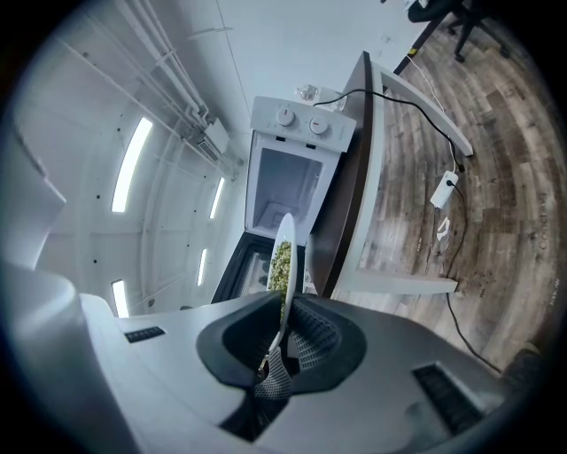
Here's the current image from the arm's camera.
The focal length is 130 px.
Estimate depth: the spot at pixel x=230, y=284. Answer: approximately 34.3 centimetres
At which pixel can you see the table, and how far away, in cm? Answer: x=356, y=168, 25.2 centimetres
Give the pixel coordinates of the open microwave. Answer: x=288, y=190
